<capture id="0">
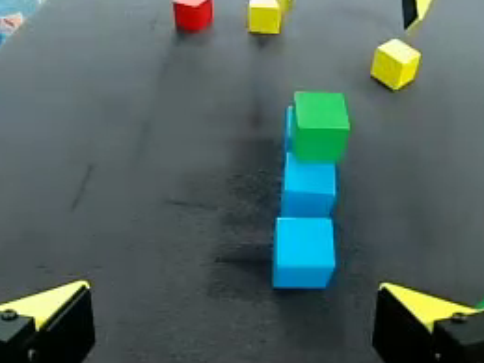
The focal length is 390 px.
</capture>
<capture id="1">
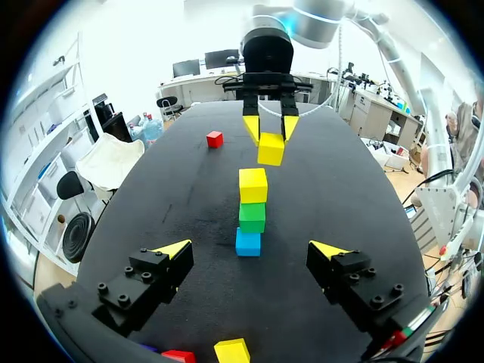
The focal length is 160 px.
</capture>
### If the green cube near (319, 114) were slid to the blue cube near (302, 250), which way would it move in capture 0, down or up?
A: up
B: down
B

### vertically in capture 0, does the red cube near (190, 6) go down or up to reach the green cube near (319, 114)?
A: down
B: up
A

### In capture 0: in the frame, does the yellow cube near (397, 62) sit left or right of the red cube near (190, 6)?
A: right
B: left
A

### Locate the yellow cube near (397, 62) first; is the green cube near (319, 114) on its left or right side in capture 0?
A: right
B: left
B

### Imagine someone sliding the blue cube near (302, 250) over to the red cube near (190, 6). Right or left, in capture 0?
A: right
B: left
B

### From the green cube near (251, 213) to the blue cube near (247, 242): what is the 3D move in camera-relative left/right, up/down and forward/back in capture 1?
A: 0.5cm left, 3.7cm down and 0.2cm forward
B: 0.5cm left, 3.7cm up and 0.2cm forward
A

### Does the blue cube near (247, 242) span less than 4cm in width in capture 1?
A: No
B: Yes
B

